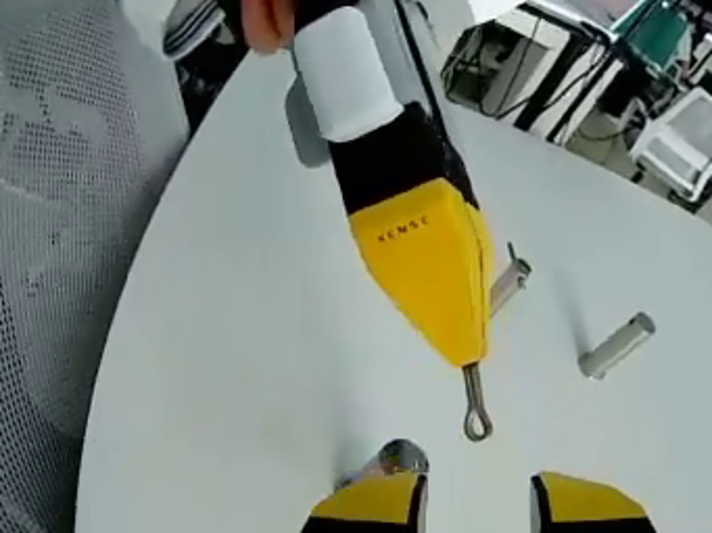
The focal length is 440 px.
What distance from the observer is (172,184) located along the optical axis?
29.3cm

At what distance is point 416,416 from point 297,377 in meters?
0.069

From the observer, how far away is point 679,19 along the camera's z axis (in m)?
1.172

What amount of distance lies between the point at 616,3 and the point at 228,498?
704 mm

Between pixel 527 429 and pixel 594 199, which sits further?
pixel 594 199

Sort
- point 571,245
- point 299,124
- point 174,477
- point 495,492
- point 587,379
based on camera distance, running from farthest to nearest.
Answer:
point 571,245, point 587,379, point 495,492, point 174,477, point 299,124

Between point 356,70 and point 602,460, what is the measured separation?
11.14 inches

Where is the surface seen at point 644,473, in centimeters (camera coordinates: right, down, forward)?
(20.0, 15.2, 24.4)

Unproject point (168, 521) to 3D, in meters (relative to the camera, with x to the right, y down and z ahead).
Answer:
(-0.091, 0.109, 0.162)

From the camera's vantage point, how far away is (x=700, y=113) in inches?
61.09

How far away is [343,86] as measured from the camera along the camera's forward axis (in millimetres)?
98

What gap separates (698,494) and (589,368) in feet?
0.491

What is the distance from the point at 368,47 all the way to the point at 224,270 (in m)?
0.194

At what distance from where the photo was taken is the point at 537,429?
250 mm

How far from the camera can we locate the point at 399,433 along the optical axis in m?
0.226

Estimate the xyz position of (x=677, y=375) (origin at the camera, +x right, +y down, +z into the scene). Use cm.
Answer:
(29.8, 10.4, 32.9)

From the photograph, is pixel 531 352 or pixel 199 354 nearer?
pixel 199 354

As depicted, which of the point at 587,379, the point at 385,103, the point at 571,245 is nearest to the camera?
the point at 385,103

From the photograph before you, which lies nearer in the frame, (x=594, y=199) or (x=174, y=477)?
(x=174, y=477)

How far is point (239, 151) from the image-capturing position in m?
0.338

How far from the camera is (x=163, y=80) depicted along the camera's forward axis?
0.969 feet

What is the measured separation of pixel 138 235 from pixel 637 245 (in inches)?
20.85

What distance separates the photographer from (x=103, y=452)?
17.2cm
